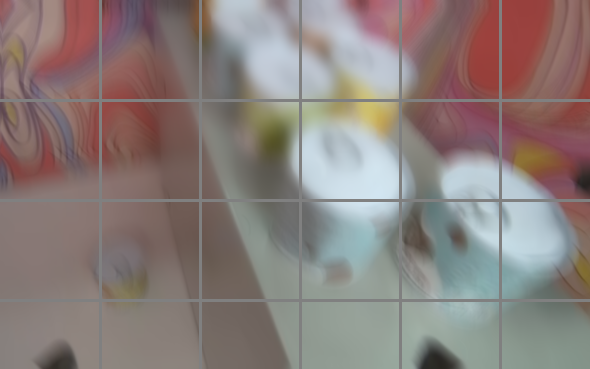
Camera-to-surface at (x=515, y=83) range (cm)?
about 79 cm
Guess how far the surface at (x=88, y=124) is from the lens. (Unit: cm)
about 61 cm
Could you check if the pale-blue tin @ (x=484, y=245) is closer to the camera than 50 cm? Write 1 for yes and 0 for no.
1
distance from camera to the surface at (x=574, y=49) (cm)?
about 69 cm
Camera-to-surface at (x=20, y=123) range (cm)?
about 54 cm
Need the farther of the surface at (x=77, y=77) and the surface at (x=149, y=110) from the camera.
the surface at (x=149, y=110)
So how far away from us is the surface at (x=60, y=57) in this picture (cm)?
about 51 cm
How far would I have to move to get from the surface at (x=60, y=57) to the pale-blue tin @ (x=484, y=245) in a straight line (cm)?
about 62 cm
